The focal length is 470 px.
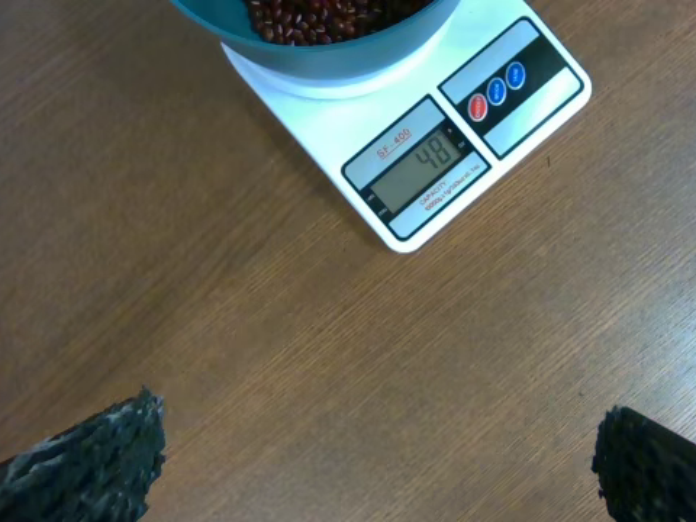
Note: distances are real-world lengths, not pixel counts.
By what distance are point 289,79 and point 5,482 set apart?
0.224 meters

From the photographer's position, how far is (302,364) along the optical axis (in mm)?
281

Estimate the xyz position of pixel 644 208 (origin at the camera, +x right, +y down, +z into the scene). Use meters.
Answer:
(0.176, -0.031, 0.264)

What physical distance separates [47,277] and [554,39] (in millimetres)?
341

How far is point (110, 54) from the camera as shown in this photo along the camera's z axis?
1.058 feet

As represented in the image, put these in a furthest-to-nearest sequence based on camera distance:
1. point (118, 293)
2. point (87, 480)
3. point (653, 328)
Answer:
point (118, 293)
point (653, 328)
point (87, 480)

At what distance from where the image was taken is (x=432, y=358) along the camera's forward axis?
10.66 inches

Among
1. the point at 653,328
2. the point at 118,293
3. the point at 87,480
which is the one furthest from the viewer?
the point at 118,293

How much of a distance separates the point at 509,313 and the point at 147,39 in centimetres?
29.1

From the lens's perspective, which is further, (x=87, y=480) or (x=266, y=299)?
(x=266, y=299)

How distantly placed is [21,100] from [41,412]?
0.202 m

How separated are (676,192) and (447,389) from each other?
180 millimetres

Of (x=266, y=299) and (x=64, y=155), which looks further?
(x=64, y=155)

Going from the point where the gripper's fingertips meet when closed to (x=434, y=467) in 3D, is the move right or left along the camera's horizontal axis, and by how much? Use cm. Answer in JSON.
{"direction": "right", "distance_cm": 4.2}

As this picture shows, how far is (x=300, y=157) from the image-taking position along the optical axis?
0.970ft

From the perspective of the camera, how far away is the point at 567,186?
0.272 m

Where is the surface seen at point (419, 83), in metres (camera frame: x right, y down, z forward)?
(0.041, -0.102, 0.267)

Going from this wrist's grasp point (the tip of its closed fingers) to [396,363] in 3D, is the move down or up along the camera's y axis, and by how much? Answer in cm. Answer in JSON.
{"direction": "down", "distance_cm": 2.6}

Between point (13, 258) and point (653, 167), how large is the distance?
0.400 metres

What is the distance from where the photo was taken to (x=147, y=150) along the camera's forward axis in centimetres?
31.0

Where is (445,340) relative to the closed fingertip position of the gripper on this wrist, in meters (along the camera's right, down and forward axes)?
(0.050, 0.012, 0.176)

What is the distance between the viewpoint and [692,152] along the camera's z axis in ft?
0.865

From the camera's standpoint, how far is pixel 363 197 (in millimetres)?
268

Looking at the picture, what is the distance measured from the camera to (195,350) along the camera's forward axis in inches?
11.43

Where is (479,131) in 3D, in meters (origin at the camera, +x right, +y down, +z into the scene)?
(0.075, -0.074, 0.264)

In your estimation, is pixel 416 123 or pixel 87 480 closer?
pixel 87 480

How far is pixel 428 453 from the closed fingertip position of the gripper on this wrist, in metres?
0.190
